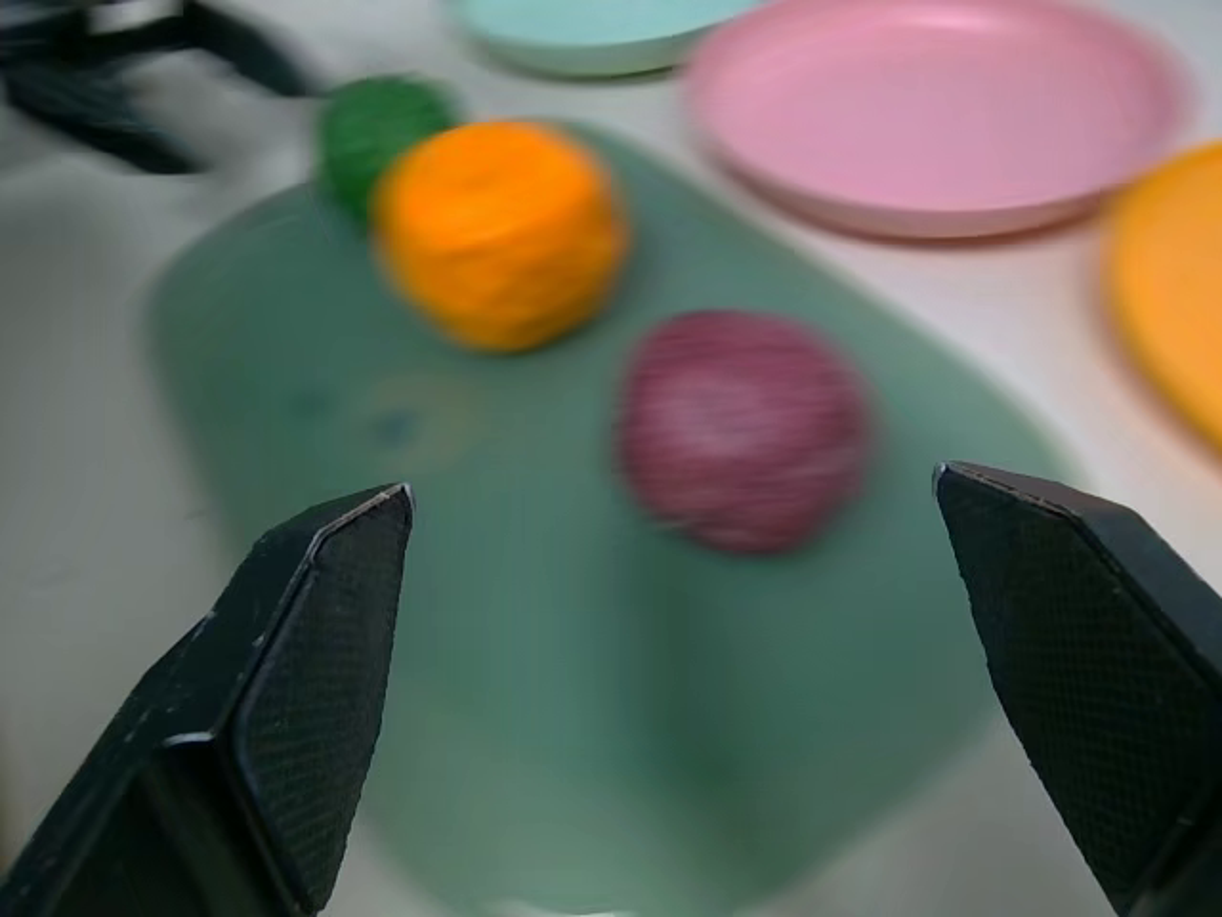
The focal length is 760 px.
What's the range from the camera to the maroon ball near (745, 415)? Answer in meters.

0.163

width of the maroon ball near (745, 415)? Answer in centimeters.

5.8

